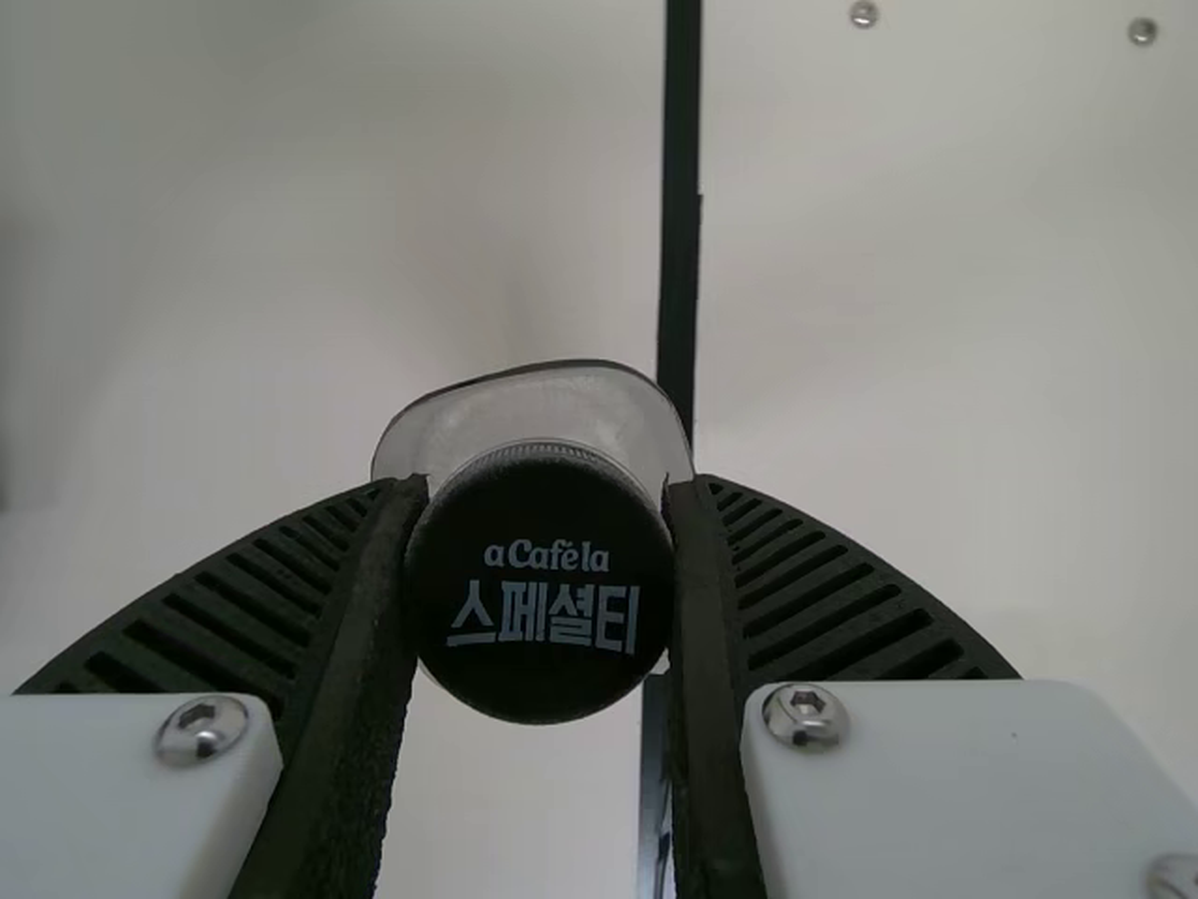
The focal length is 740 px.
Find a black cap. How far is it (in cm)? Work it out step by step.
Location: (538, 566)
Edge pixels: (539, 442), (539, 722)
Apparent span = 722 - 442 = 280 px
True span ≈ 3.8 cm
Distance from the camera = focal length · true span / apparent span = 740 · 3.8 / 280 = 10.0 cm
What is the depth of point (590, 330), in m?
0.345
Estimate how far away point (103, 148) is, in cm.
34.3
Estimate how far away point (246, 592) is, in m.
0.086
